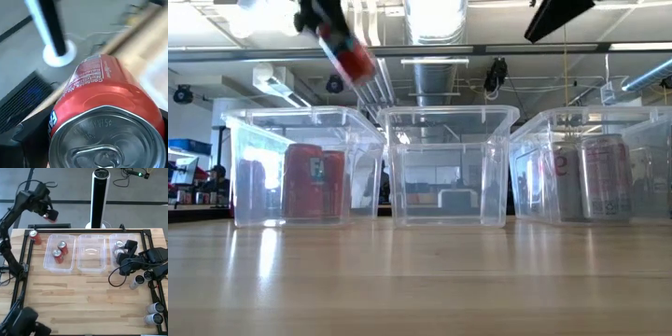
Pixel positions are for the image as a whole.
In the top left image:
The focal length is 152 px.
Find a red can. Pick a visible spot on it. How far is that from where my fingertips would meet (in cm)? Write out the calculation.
Where the fingertips would meet: pixel (102, 111), depth ~ 11.0 cm
Red can: pixel (106, 107), depth ~ 7.0 cm
Ahead = object depth - fingertip depth = 7.0 - 11.0 = -4.0 cm
Right of the fingertips ~ -0.2 cm
Down from the fingertips ~ -0.9 cm
Total distance = sqrt(ahead**2 + right**2 + down**2) = sqrt((-4.0)**2 + (-0.2)**2 + (-0.9)**2) = 4.1 cm
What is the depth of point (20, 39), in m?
1.421
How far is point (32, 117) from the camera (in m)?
0.082
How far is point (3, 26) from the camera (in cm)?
149.3
